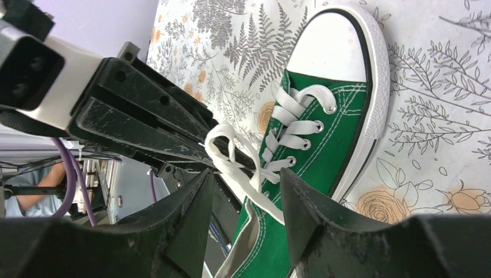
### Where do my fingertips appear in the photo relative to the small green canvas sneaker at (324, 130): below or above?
Below

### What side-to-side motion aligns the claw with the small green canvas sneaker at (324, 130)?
Right 5.9 centimeters

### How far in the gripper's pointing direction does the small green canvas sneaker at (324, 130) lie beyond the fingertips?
4.6 centimeters

